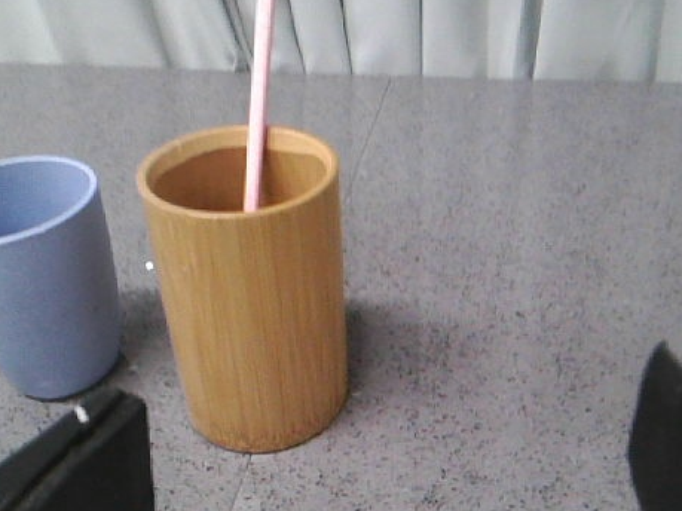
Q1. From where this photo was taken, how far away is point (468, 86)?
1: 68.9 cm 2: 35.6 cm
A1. 1

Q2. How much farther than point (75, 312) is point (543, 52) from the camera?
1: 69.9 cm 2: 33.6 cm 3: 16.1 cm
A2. 2

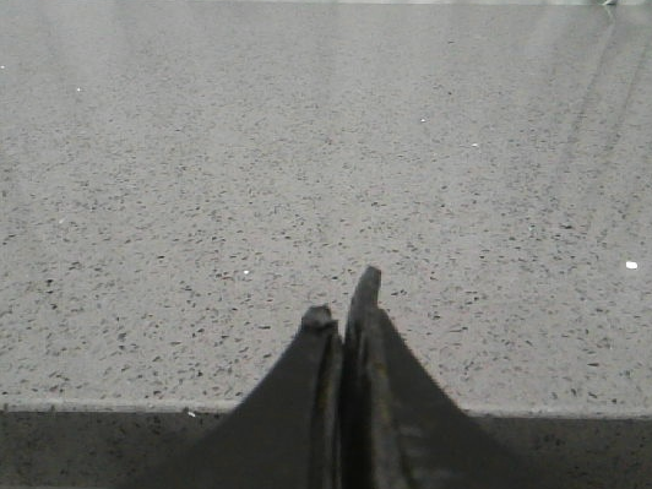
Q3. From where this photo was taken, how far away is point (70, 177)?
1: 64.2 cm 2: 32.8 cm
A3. 2

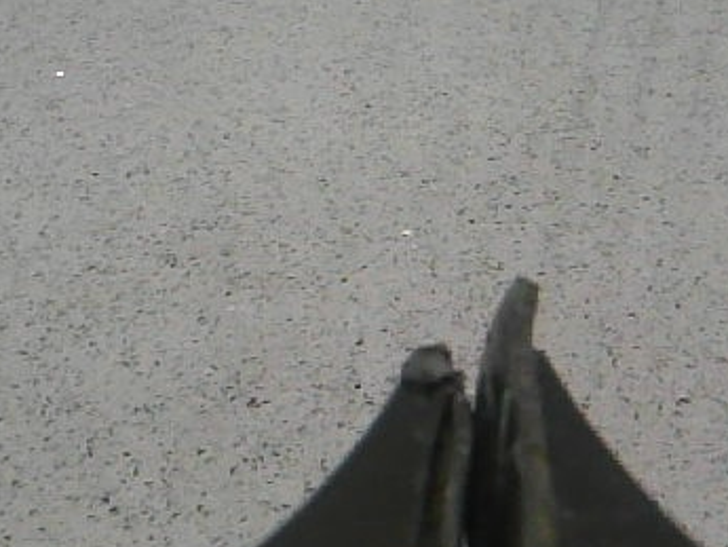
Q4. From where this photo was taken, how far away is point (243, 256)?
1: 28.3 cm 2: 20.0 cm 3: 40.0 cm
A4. 3

